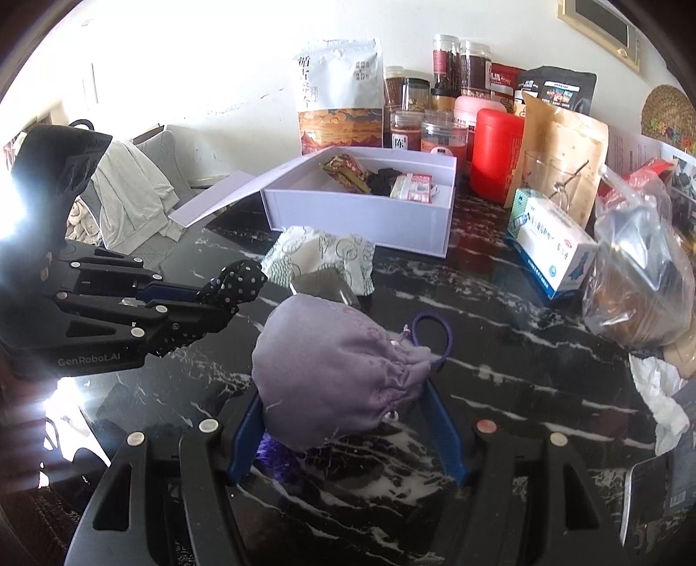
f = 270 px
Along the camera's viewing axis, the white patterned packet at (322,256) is 224 mm out.
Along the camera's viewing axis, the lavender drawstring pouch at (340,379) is 85 mm out.
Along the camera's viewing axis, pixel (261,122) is 684 mm out.
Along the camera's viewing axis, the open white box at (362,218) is 281 mm out.
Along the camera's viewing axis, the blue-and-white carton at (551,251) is 210 mm out.
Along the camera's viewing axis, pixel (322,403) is 83 mm out.
